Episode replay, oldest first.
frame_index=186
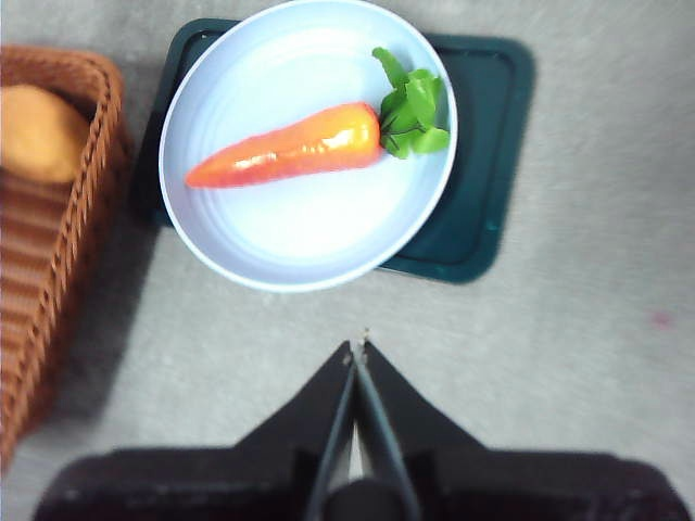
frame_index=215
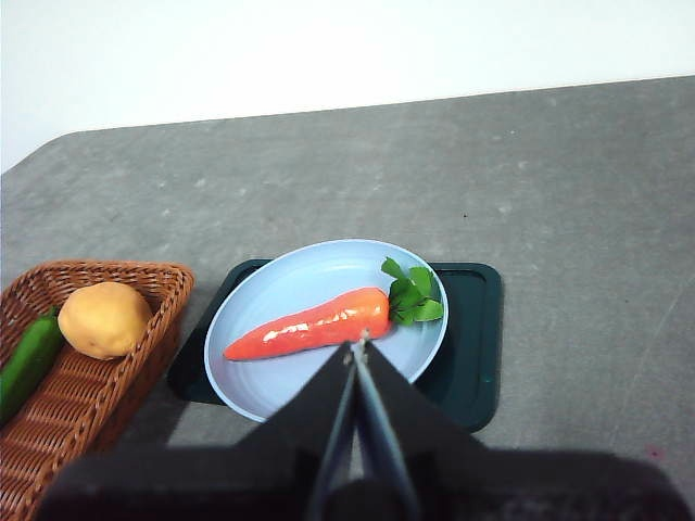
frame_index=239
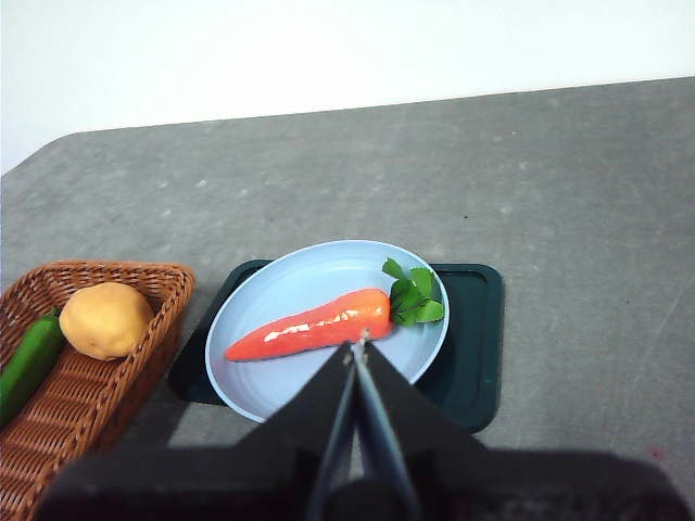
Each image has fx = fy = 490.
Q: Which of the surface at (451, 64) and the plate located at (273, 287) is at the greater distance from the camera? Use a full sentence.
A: In this photo, of the surface at (451, 64) and the plate located at (273, 287), the more distant one is the surface at (451, 64).
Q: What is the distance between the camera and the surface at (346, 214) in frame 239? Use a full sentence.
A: The estimated depth of the surface at (346, 214) in frame 239 from the camera is 0.556 meters.
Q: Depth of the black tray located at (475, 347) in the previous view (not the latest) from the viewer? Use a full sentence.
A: Measured from the camera, the black tray located at (475, 347) in the previous view (not the latest) is 0.376 meters away.
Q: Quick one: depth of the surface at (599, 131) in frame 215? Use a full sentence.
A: The camera sees the surface at (599, 131) in frame 215 at a depth of 0.572 meters.
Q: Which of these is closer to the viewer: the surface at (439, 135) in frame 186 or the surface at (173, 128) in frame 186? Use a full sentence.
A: Comparing the surface at (439, 135) in frame 186 with the surface at (173, 128) in frame 186, the nearer to the camera is the surface at (439, 135) in frame 186.
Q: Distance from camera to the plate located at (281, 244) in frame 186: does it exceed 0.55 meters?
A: no
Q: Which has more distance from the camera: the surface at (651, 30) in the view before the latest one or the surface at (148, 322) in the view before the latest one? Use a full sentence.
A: Between the surface at (651, 30) in the view before the latest one and the surface at (148, 322) in the view before the latest one, the one that lies farther from the camera is the surface at (651, 30) in the view before the latest one.
